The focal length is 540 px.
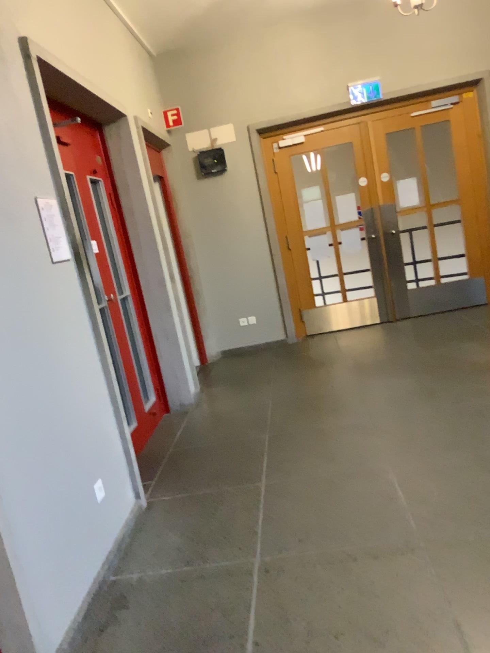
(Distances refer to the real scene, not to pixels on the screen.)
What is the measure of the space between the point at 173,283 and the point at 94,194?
3.45ft

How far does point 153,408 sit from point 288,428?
1.15 meters

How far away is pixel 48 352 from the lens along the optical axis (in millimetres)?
2256

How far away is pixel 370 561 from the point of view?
215 cm

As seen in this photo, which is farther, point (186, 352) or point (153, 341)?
point (186, 352)

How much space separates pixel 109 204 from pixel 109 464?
2.14m

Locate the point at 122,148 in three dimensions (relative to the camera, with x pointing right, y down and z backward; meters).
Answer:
(-0.93, -1.32, -4.15)

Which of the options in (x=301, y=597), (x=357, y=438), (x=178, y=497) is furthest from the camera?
(x=357, y=438)

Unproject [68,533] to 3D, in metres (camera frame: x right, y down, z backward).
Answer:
(-0.69, 0.84, -2.13)

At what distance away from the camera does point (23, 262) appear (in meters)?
2.19

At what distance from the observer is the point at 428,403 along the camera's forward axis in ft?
12.0

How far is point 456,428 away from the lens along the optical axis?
319cm

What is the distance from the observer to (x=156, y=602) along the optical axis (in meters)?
2.17

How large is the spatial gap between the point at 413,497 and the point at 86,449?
1.53 metres

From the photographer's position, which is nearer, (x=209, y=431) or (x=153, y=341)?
(x=209, y=431)

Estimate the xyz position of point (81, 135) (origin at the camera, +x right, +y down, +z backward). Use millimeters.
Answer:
(-1098, -1247, -3656)

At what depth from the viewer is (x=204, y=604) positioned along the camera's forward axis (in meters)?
2.10

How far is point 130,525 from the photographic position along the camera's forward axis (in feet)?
9.06

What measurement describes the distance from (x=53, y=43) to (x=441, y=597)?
322 centimetres

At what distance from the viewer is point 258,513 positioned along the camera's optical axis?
2701mm

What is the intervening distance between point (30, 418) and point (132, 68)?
12.6ft

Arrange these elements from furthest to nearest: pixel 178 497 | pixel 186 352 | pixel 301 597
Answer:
pixel 186 352 → pixel 178 497 → pixel 301 597

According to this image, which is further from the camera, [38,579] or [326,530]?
[326,530]
